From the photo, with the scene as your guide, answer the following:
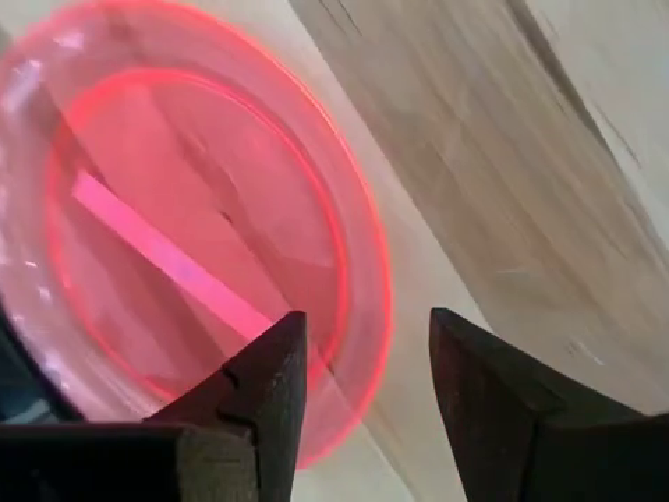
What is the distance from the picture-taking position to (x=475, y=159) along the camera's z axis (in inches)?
4.62

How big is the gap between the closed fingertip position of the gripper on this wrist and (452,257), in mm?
36

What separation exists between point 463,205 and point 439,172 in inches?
0.44

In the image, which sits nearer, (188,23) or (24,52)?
(188,23)

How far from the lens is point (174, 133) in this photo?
0.474ft

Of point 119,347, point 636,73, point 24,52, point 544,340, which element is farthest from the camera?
point 119,347

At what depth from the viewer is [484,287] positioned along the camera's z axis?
0.13m

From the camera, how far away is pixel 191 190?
15.0 centimetres

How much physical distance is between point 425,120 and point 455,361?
2.51 inches

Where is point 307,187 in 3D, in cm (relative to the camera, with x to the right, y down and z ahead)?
(-0.8, -1.9, 13.4)

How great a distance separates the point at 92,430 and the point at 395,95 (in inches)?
4.16

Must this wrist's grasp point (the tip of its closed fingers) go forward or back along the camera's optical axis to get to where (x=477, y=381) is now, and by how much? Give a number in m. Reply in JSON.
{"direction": "back", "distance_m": 0.032}

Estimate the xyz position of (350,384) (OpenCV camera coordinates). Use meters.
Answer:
(0.005, 0.045, 0.154)

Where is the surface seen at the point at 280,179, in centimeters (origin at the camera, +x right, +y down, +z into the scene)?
(-1.6, -2.2, 13.6)

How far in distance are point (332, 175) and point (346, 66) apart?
0.097ft

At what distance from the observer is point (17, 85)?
161 millimetres

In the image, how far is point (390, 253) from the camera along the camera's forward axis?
13.4 cm

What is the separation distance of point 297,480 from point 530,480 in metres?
0.14

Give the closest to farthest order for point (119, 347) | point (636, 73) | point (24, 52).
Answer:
point (636, 73) < point (24, 52) < point (119, 347)

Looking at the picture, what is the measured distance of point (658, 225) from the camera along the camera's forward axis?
0.357ft

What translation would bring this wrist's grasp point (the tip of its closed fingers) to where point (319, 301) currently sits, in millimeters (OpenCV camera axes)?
(-13, -2, 37)

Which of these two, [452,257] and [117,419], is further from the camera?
[117,419]

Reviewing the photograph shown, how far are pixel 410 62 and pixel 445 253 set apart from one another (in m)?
0.05

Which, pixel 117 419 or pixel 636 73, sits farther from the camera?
pixel 117 419

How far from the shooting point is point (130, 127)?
0.496 ft

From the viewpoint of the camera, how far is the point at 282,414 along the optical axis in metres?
0.07

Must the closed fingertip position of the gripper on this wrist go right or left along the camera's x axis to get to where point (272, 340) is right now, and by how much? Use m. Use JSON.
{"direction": "left", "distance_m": 0.020}
